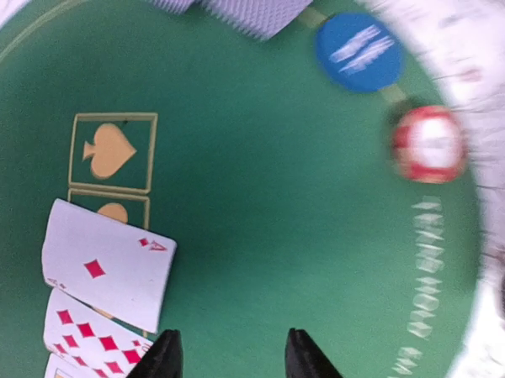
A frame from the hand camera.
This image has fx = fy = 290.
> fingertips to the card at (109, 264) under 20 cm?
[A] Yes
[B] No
A
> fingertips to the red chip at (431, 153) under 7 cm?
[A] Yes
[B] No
B
